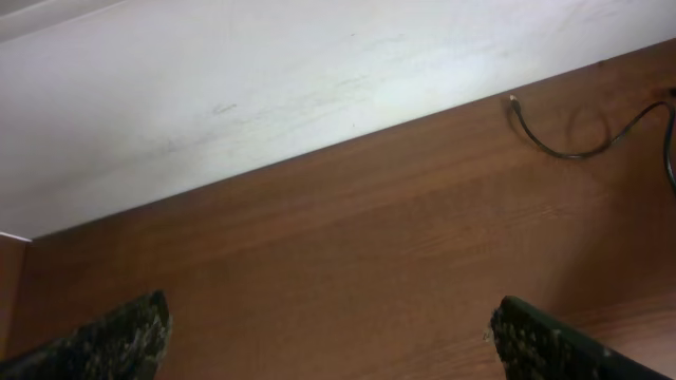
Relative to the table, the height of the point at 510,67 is 6.2 centimeters.
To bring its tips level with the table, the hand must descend 44.9 centimeters.
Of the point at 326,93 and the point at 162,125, the point at 326,93 is lower.
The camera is 54.8 centimeters above the table.
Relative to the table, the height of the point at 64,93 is 28.3 centimeters.
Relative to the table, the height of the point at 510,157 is 0.0 centimeters.
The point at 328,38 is 23.5 centimeters above the table.
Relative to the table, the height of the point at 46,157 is 19.4 centimeters.
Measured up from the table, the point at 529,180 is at 0.0 centimeters.
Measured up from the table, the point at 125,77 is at 27.6 centimeters.
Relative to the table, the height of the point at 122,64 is 29.4 centimeters.
